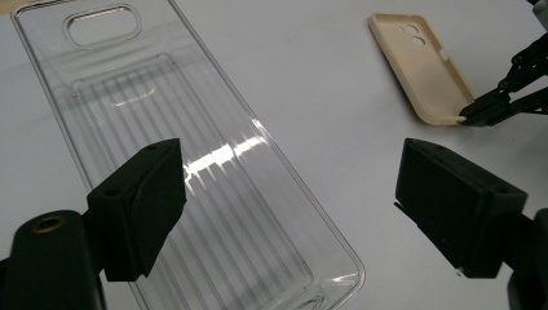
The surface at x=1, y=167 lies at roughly 0.20 meters from the camera.
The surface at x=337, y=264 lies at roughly 0.22 meters from the camera.
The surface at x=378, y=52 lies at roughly 0.33 meters from the camera.
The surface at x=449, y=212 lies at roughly 0.08 meters from the camera.
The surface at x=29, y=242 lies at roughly 0.06 meters from the camera.
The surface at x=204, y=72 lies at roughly 0.27 meters from the camera.
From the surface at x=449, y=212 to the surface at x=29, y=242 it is 0.10 meters.
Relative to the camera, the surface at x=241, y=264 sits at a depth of 0.20 meters.
